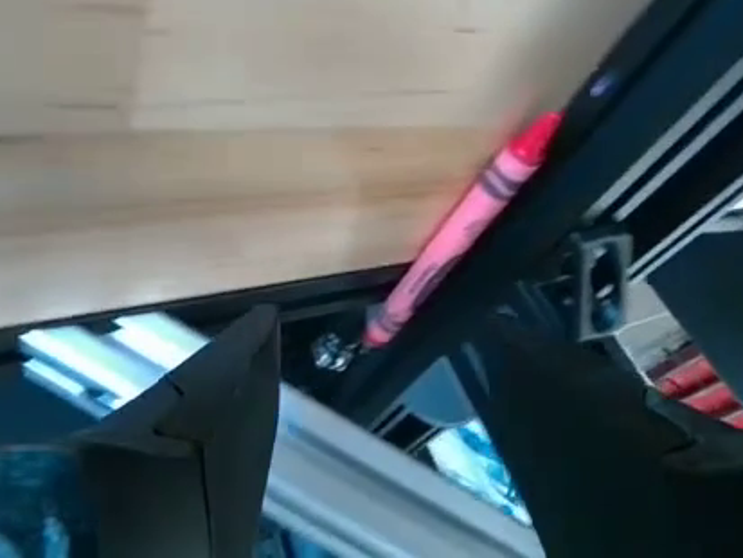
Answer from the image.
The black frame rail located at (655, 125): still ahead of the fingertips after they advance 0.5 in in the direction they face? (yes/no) yes
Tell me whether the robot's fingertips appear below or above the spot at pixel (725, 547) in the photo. above
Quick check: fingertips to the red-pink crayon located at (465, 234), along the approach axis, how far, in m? about 0.045 m
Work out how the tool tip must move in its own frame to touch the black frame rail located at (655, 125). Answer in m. 0.053 m right, 0.035 m up and 0.023 m forward
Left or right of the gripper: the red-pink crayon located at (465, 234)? right
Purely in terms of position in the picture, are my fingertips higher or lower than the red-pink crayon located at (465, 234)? lower
